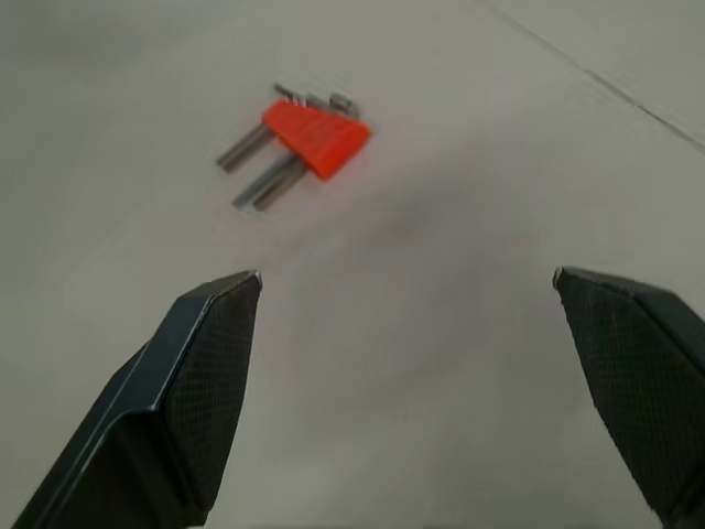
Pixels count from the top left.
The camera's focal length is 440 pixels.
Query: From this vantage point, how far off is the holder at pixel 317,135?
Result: 19.7 cm
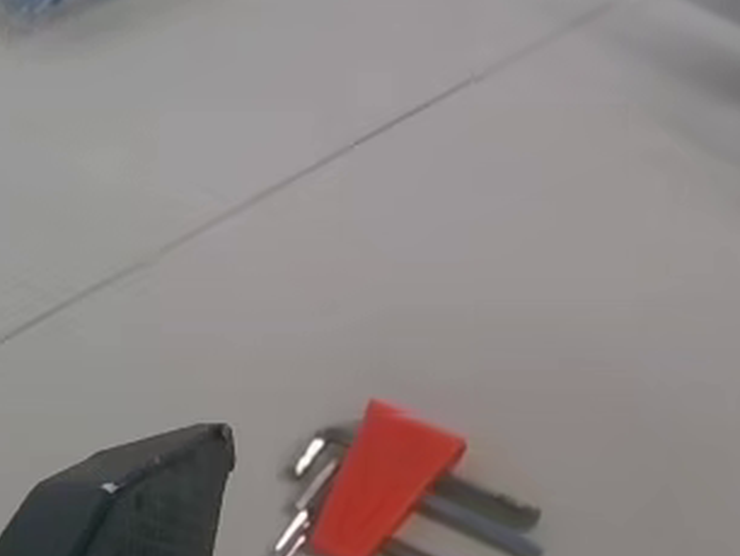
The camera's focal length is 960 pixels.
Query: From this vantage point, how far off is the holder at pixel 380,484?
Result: 24.7 cm
